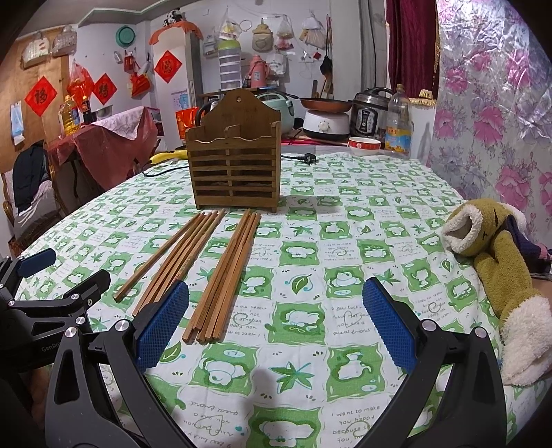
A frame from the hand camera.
How long would a straight line from point (x=441, y=269) to point (x=302, y=311) be?
A: 34.8 centimetres
B: 17.7 centimetres
=> B
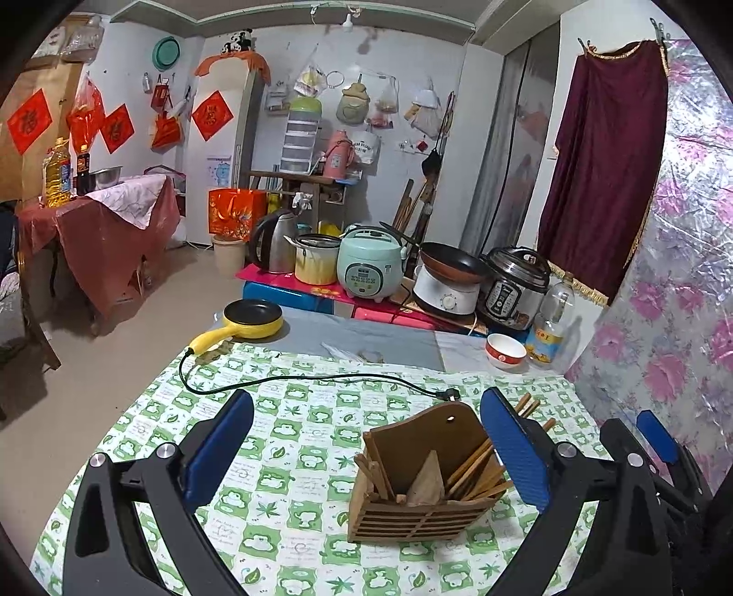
How long would a straight line from point (x=148, y=231) to point (x=504, y=275) be?
A: 92.6 centimetres
B: 47.5 centimetres
C: 180.8 centimetres
=> C
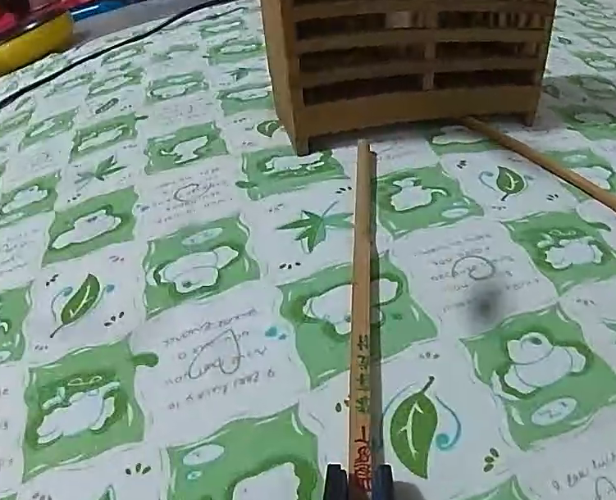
How long would a straight line from point (x=354, y=75) to point (x=467, y=33) be?
A: 6.1 centimetres
B: 2.2 centimetres
C: 3.6 centimetres
D: 10.3 centimetres
=> A
